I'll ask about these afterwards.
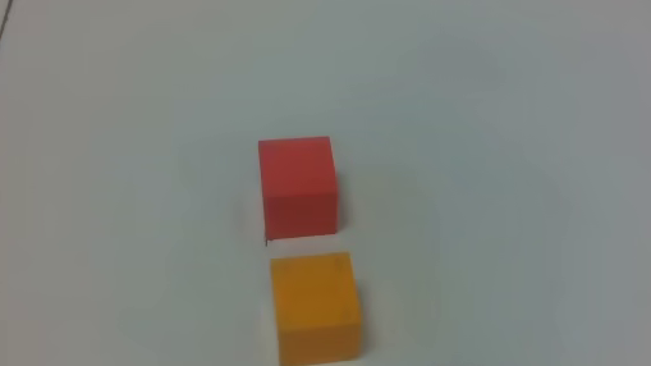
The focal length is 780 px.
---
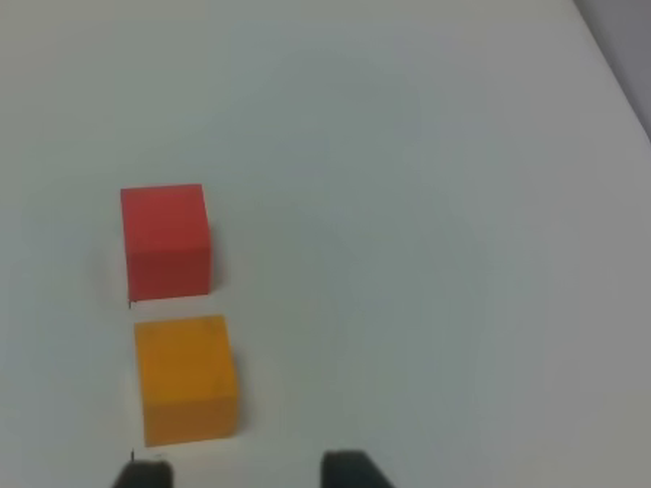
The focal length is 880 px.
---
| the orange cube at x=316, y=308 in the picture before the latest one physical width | 4.0 centimetres. |
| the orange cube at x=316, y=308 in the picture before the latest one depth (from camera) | 36.0 centimetres. |
